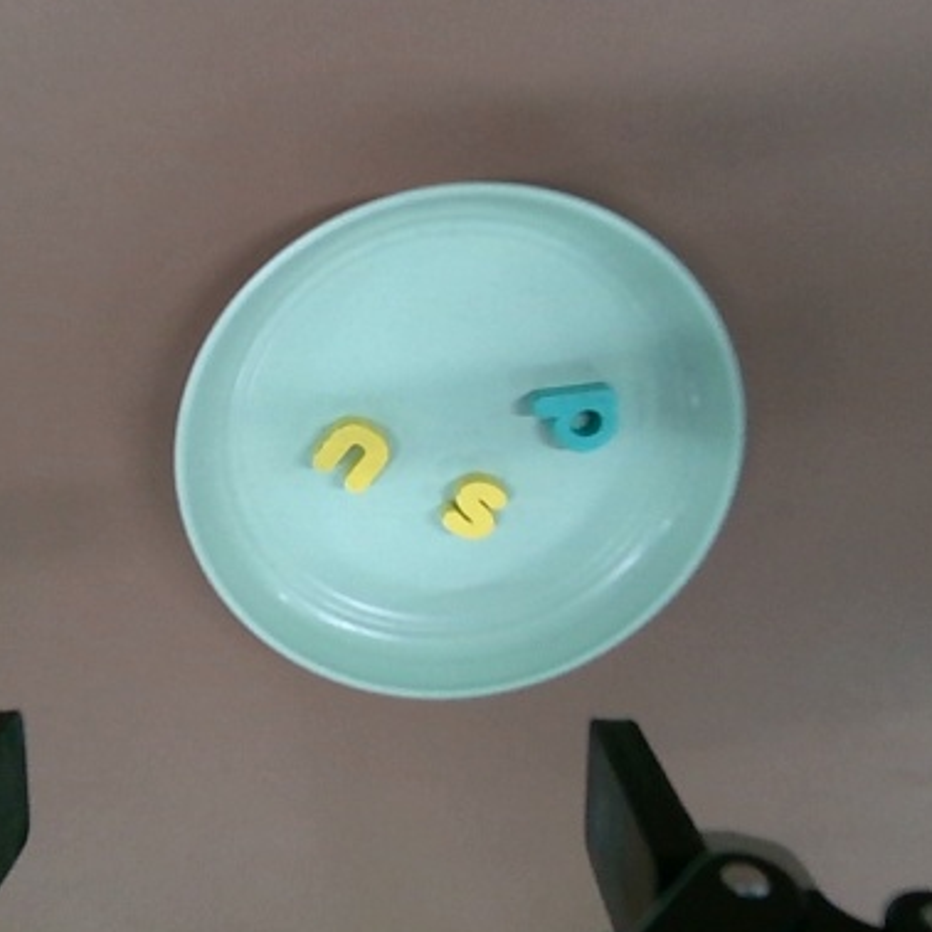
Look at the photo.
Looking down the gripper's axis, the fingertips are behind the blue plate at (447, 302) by 0.176 m.
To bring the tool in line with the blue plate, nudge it right.
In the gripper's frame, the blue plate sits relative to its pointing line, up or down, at 0.071 m up.
